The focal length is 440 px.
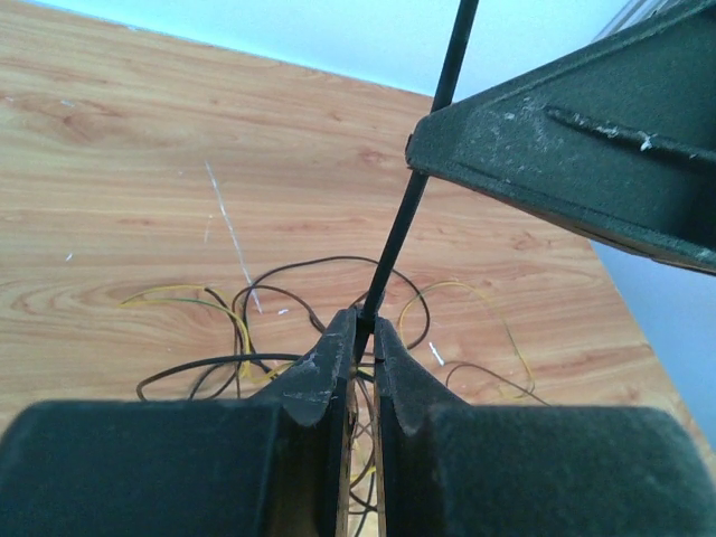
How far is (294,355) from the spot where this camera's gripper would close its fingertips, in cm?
22.5

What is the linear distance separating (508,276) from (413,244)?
0.453 ft

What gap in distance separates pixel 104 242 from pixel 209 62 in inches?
10.78

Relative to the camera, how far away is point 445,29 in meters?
0.625

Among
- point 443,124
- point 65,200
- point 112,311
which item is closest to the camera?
point 443,124

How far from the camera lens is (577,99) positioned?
0.109 metres

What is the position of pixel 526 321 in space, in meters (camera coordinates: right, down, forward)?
(0.191, 0.058, 0.517)

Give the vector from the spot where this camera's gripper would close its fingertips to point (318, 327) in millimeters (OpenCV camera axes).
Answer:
(-40, 30, 235)

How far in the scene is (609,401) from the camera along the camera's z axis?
0.511 metres

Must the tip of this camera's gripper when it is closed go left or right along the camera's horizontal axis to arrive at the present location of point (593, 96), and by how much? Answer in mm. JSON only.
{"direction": "right", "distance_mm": 58}

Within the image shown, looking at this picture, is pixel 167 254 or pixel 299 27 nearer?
pixel 167 254

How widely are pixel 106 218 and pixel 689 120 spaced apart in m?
0.377

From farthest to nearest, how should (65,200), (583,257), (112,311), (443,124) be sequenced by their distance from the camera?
(583,257), (65,200), (112,311), (443,124)

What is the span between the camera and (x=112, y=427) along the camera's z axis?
33mm

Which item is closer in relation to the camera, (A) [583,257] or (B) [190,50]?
(B) [190,50]

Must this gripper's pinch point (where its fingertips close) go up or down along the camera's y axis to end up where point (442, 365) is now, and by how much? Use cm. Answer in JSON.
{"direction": "down", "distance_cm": 7.2}

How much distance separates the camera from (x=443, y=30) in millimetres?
626

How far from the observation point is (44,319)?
293mm

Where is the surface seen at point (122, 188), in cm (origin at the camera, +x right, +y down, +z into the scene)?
(-20.7, -7.2, 36.9)

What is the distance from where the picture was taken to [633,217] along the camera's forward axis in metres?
0.110

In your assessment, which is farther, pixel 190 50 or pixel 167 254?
pixel 190 50

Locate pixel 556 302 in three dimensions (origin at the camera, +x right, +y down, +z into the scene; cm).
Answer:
(24.8, 3.9, 56.4)

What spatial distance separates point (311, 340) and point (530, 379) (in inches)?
9.89

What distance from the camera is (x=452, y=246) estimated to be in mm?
526

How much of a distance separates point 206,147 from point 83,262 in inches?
6.67

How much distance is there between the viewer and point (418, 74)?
680 mm

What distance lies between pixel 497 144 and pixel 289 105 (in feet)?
1.517
